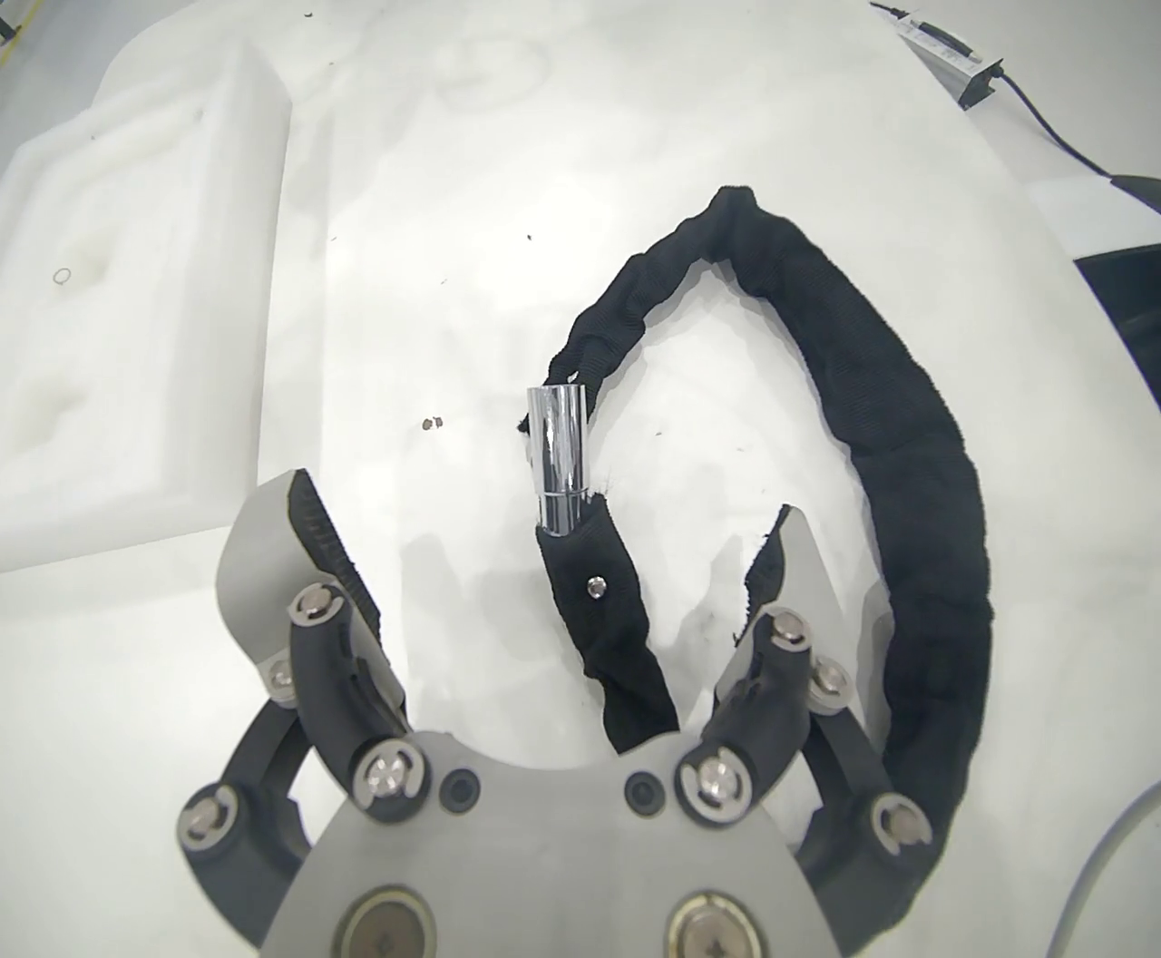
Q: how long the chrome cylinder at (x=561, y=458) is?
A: 4.8 centimetres
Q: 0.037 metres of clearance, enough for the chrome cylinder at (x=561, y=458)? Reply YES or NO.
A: YES
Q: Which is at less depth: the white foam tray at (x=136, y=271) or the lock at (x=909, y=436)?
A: the lock
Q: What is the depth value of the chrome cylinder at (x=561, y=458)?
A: 13.8 centimetres
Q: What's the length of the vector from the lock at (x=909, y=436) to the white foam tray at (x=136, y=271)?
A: 34.2 centimetres
